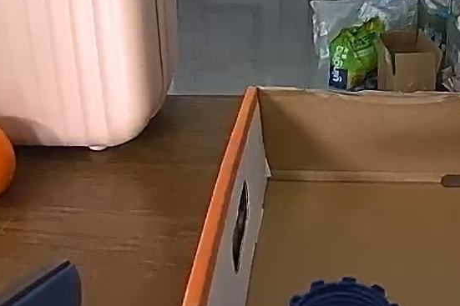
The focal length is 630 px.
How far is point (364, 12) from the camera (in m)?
2.742
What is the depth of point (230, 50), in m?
3.212
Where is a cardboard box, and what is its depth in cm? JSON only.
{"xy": [406, 57], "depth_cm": 220.9}
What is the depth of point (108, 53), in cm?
43.3
